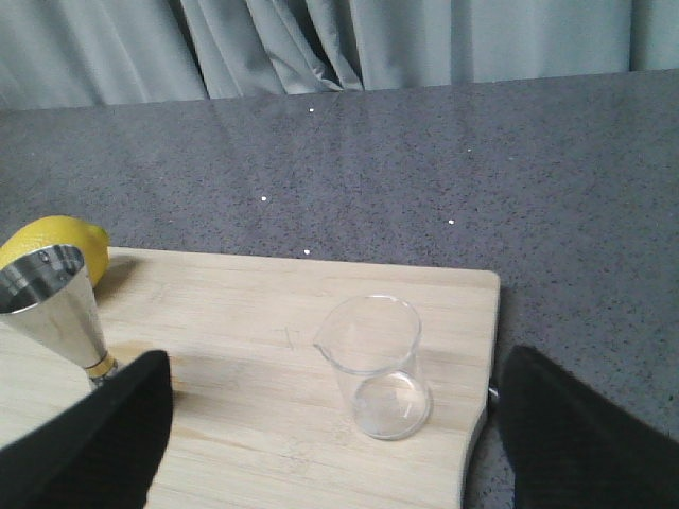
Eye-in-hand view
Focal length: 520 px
Input: If depth is the z coordinate along the optical axis, pointing away from the lens, is the depth of the jigger at pixel 48,304 lower than that of the lemon at pixel 48,230?
Output: yes
Input: If the wrist camera were remounted upside down, on which side of the gripper would the lemon at pixel 48,230 show up in its photos, left or right?
Output: right
